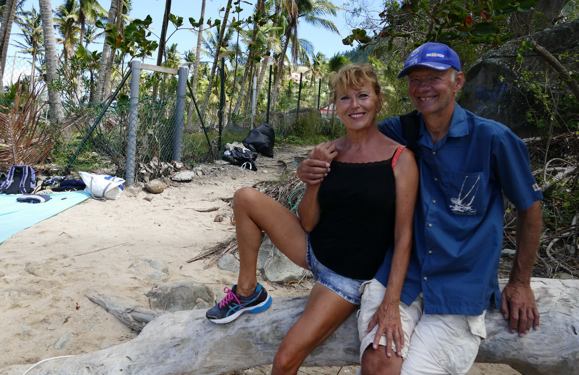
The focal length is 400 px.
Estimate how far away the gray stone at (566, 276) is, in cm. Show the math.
Edge pixels: (557, 278), (578, 278)
True span ≈ 18.5 cm
Apparent span = 578 - 557 = 21 px
Depth = focal length × true span / apparent span = 400 × 18.5 / 21 = 352.4 cm
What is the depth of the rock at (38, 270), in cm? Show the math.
Edge pixels: (25, 268), (55, 270)
True span ≈ 26.9 cm
Apparent span = √((55 - 25)² + (270 - 268)²) = 30 px
Depth = focal length × true span / apparent span = 400 × 26.9 / 30 = 358.7 cm
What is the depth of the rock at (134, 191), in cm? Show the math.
Edge pixels: (124, 190), (142, 190)
True span ≈ 27.6 cm
Apparent span = 142 - 124 = 18 px
Depth = focal length × true span / apparent span = 400 × 27.6 / 18 = 613.3 cm
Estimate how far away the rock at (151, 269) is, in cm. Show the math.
Edge pixels: (130, 264), (169, 277)
True span ≈ 38.8 cm
Apparent span = √((169 - 130)² + (277 - 264)²) = 41 px
Depth = focal length × true span / apparent span = 400 × 38.8 / 41 = 378.5 cm
